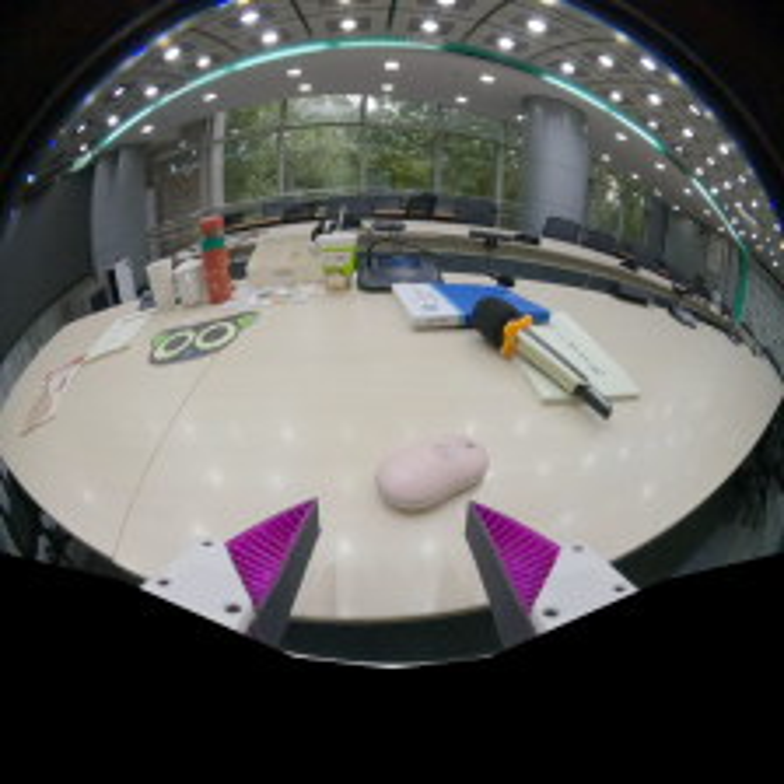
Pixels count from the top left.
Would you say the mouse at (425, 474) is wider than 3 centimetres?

yes

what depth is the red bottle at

Maybe 56.3 centimetres.

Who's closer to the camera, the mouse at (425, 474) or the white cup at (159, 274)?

The mouse is nearer.

